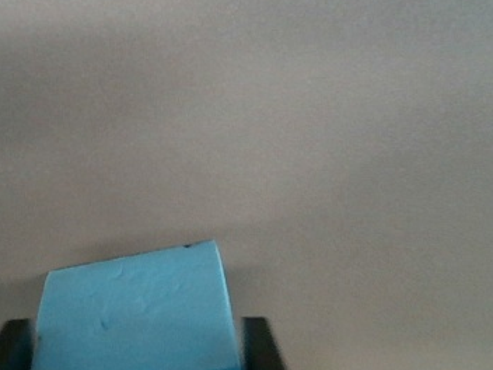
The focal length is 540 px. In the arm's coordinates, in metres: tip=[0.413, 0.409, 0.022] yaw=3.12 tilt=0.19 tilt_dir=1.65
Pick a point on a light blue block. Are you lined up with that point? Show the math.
Light blue block: at (129, 342)
Going straight down, the gripper lands at: (138, 338)
Offset right in the picture ~ -0.001 m
Offset up in the picture ~ 0.010 m
Picture right, in the arm's axes = (cos(yaw), sin(yaw)) = (cos(3.12), sin(3.12)) = (-1.000, 0.022)
Picture up, in the arm's axes = (-sin(yaw), cos(yaw)) = (-0.022, -1.000)
Move = offset right * picture right + offset up * picture up = -0.001 * (-1.000, 0.022) + 0.010 * (-0.022, -1.000) = (0.001, -0.010) m
New position = tip + move = (0.413, 0.409) + (0.001, -0.010) = (0.414, 0.399) m
Distance to move = sqrt(0.001**2 + (-0.010)**2) = 0.010 m
Lined up (within 0.02 m)? 0.010 < 0.02, so yes
